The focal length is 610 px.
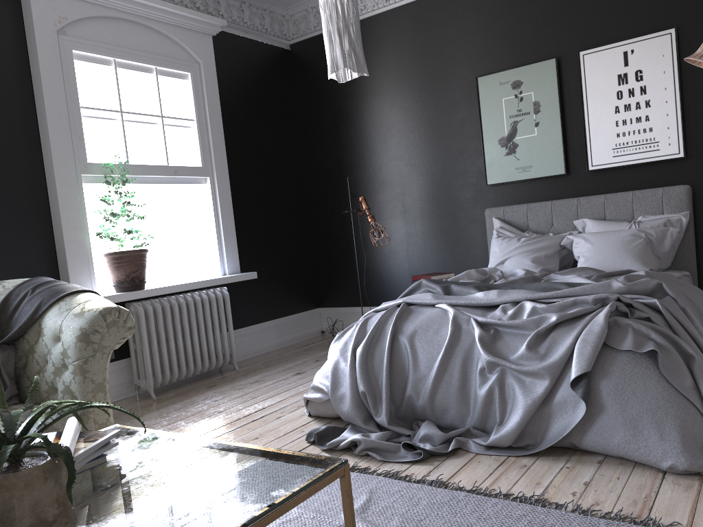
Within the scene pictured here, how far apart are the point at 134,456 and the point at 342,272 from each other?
213 inches

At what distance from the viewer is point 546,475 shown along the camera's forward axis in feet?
9.14

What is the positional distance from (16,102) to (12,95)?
6 cm

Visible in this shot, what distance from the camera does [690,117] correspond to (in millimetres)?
5043

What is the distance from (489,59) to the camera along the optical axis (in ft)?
19.5

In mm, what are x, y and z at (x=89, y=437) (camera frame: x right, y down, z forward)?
(-823, 509, 1912)

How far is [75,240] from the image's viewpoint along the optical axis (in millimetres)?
4815

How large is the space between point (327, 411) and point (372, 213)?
11.3 ft

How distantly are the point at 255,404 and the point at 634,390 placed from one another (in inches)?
107

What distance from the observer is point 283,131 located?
7.14 m

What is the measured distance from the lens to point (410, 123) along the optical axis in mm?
6517

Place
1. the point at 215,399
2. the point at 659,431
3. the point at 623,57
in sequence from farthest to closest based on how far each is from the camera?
1. the point at 623,57
2. the point at 215,399
3. the point at 659,431

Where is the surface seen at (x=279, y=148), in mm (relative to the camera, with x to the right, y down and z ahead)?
(-840, -1475, 7061)

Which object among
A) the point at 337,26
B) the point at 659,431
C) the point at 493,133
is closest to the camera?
the point at 337,26

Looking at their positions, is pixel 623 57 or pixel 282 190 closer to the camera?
pixel 623 57

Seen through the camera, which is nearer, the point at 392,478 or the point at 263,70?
the point at 392,478

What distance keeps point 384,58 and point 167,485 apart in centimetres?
581

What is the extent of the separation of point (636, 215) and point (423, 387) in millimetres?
2918

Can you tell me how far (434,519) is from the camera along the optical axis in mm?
2468

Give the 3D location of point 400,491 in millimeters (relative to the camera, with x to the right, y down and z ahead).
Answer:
(223, 980, 2761)

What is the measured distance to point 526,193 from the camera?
19.3ft

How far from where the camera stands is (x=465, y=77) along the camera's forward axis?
6108mm

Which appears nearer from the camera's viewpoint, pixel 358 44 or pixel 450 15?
pixel 358 44
